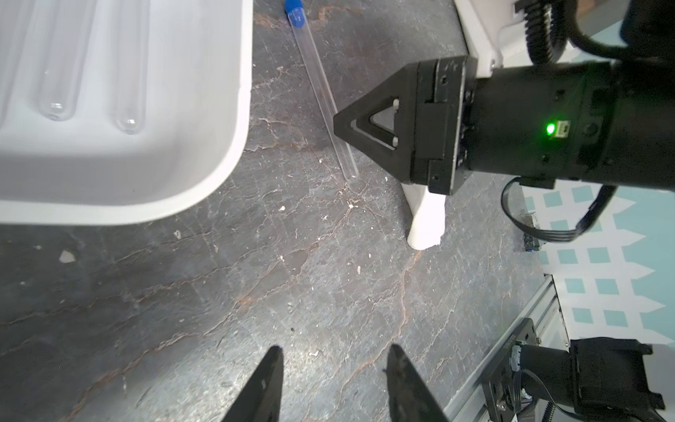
The spot at pixel (162, 346) is less than 7.7 cm from camera, true?
Options: Yes | No
No
The spot at pixel (479, 77) is less than 11 cm from camera, true?
Options: No | Yes
No
The spot at pixel (640, 224) is less than 20 cm from camera, true?
Options: No | Yes
No
The spot at pixel (445, 242) is less than 17 cm from camera, true?
Options: Yes | No
No
The spot at pixel (172, 299) is less than 6 cm from camera, true?
Options: Yes | No
No
